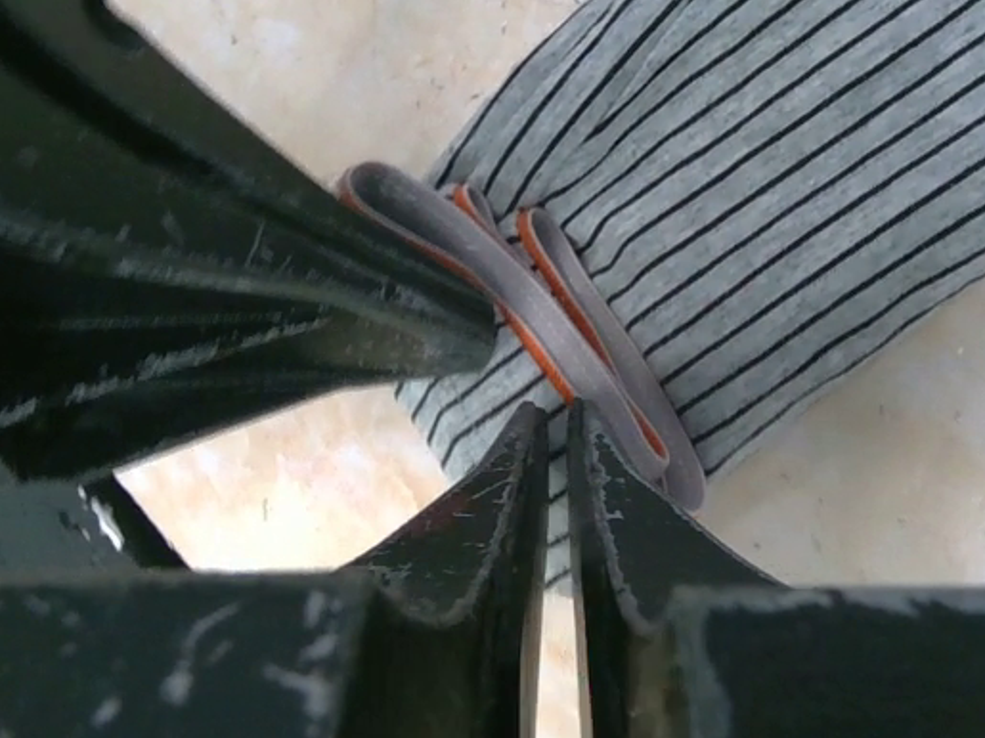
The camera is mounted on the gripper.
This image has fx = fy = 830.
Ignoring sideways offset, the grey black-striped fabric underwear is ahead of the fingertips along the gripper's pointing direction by 5 centimeters.
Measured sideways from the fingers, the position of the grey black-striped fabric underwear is 6 centimeters to the right.
